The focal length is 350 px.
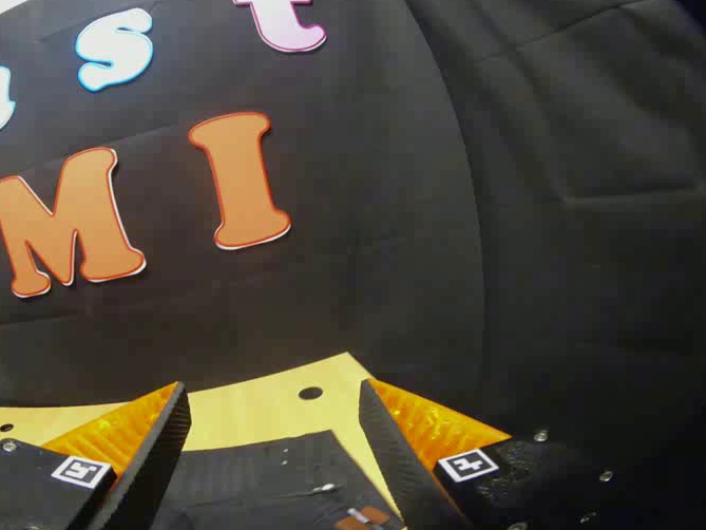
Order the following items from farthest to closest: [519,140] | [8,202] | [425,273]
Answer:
[425,273] > [519,140] > [8,202]

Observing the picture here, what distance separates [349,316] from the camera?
0.83 meters

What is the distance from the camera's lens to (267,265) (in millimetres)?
692

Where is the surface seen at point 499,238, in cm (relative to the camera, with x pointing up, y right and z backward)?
(6.5, 36.6, -77.8)

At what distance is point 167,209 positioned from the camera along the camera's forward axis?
56.3 cm

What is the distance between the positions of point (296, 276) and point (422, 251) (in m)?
0.32

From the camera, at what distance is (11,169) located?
0.38m

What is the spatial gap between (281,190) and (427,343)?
587 mm

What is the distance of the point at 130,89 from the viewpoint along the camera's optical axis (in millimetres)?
475

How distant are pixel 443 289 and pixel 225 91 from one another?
2.424 feet

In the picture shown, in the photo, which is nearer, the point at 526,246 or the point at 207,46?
the point at 207,46

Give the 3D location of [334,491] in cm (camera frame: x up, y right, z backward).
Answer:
(-35.7, 0.2, -37.3)

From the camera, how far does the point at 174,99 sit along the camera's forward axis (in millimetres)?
526

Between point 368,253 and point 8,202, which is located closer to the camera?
point 8,202

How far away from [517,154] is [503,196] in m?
0.12

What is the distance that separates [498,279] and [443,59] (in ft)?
2.09

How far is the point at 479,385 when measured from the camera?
0.90 m

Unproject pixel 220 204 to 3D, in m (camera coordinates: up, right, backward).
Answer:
(0.135, -0.258, -0.613)

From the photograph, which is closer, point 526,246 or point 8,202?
point 8,202

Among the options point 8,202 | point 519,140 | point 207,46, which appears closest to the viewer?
point 8,202

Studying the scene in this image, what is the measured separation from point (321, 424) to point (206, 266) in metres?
0.42

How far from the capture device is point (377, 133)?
2.414 ft

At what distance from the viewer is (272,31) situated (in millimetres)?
579
